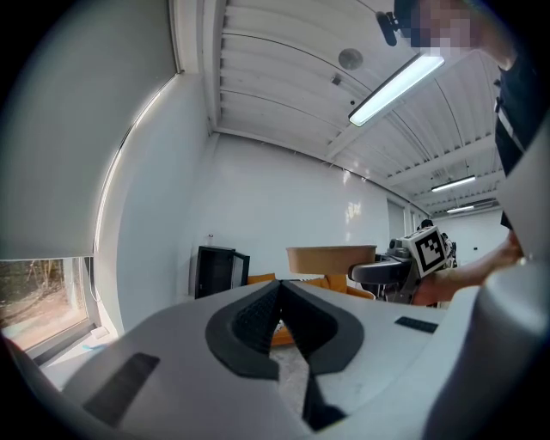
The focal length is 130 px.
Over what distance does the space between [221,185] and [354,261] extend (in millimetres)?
1852

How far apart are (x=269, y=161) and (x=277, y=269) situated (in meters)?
1.662

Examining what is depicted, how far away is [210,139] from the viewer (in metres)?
1.678

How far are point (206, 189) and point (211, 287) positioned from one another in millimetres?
1260

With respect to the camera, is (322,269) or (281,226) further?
(281,226)

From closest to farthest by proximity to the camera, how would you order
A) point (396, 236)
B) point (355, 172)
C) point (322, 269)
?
point (322, 269), point (355, 172), point (396, 236)

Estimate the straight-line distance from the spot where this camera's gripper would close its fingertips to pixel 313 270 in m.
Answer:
0.112

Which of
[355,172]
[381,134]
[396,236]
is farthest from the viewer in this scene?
[396,236]

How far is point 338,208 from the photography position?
7.331 ft

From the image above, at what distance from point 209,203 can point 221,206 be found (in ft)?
0.562

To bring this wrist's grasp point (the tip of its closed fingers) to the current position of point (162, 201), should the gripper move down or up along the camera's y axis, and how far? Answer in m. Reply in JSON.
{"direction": "up", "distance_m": 0.212}

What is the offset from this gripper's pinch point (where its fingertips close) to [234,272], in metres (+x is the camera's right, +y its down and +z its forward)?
(-0.427, 0.474, 1.072)

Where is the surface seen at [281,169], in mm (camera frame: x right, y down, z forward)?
(73, -801, 2008)

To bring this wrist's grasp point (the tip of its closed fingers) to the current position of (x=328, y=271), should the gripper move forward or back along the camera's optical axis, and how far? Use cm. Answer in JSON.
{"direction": "forward", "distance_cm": 7.7}

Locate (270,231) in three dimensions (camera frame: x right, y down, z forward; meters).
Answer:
(-0.093, 0.174, 1.807)

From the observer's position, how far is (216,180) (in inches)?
66.33

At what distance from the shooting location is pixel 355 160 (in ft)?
7.543

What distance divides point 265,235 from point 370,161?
258.3 cm

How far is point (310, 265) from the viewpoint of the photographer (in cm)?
20.6

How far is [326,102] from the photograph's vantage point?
1275mm

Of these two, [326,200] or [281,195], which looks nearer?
[281,195]

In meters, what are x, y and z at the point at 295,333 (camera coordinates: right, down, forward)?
(0.013, 0.083, 0.075)

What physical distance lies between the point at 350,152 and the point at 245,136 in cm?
191.7

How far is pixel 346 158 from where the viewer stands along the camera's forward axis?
7.452ft

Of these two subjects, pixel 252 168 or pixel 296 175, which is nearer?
pixel 252 168

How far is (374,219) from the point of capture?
99.63 inches

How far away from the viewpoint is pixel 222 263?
4.584 feet
